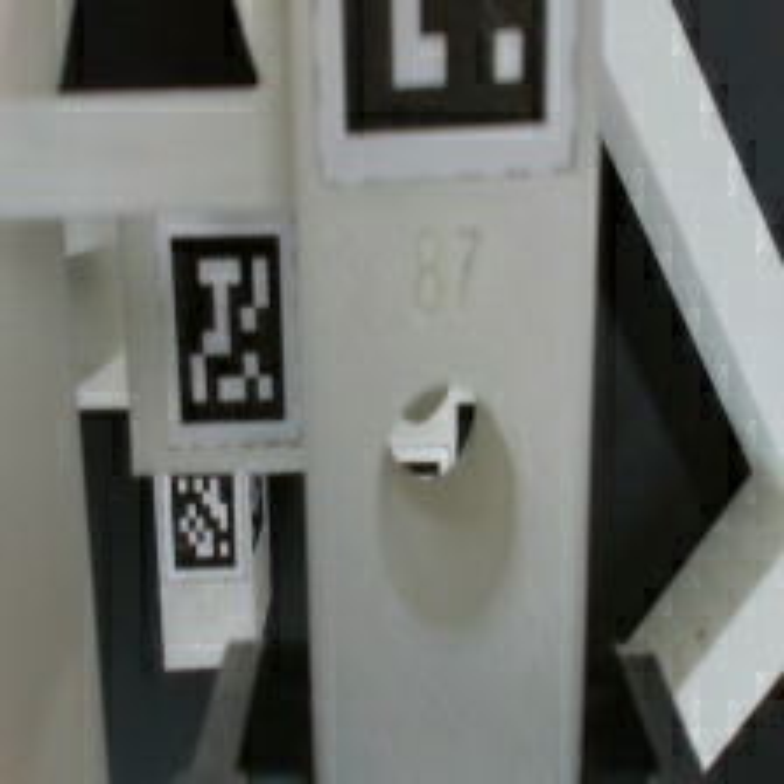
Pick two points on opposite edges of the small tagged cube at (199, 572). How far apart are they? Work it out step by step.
Physical span ≈ 3.8 cm
Edge pixels: (162, 574), (267, 569)
Apparent span = √((267 − 162)² + (574 − 569)²) = 105 px
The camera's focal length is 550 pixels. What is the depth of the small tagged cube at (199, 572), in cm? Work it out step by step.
Distance = focal length × physical span / apparent span = 550 × 3.8 / 105 = 19.9 cm
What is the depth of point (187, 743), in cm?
22.4
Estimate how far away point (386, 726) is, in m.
0.064
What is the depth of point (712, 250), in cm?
17.1
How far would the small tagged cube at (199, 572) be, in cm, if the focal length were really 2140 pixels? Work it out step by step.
Distance = focal length × physical span / apparent span = 2140 × 3.8 / 105 = 77.4 cm
